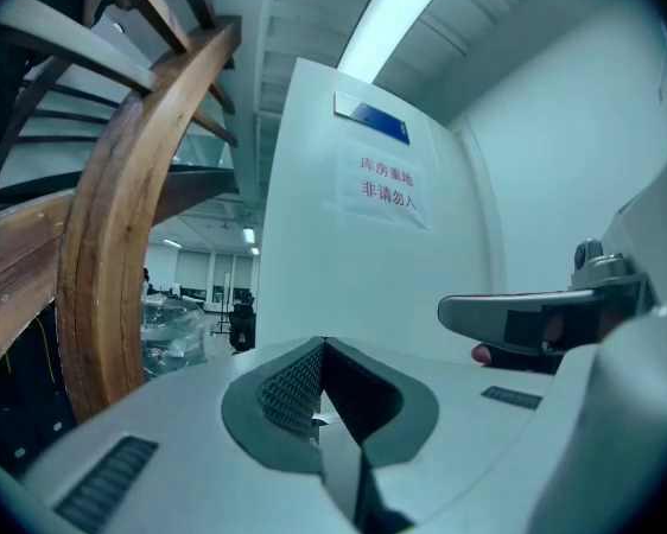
| depth at the point at (341, 401) (m) | 0.084 |
| the point at (462, 189) range from camera (m) | 0.609 |
| closer to camera (the point at (456, 341) vs the point at (199, 242)) | point at (456, 341) |
| camera range to the point at (170, 148) (m) | 0.304 |
| camera depth of the point at (385, 166) (m) | 0.441 |
| depth at the point at (175, 345) (m) | 0.633 |
